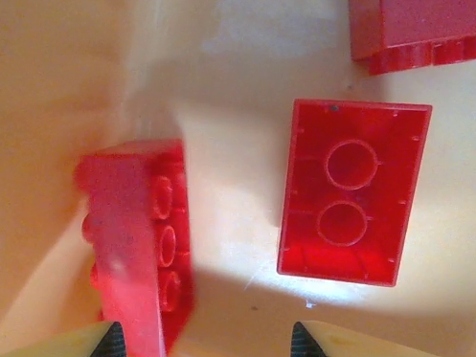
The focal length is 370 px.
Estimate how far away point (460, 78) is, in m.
0.103
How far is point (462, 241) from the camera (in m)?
0.115
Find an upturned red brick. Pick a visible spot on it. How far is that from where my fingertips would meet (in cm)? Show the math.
Where the fingertips would meet: pixel (207, 339), depth ≈ 9.4 cm
Upturned red brick: pixel (355, 192), depth ≈ 9.4 cm
Ahead = object depth − fingertip depth = 9.4 − 9.4 = 0.0 cm
Right of the fingertips ≈ 3.8 cm
Down from the fingertips ≈ -3.7 cm
Distance = √(ahead² + right² + down²) = √(0.0² + 3.8² + (-3.7)²) = 5.3 cm
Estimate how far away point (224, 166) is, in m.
0.123
